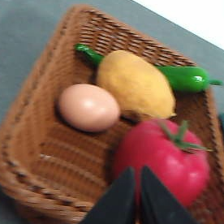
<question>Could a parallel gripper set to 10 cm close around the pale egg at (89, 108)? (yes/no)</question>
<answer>yes</answer>
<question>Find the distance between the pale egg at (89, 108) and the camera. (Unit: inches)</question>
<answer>13.0 in</answer>
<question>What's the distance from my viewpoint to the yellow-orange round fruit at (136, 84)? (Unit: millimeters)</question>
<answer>368 mm</answer>
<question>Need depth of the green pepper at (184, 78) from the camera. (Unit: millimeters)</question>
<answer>432 mm</answer>
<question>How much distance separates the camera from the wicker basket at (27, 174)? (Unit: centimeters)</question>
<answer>21.8 cm</answer>
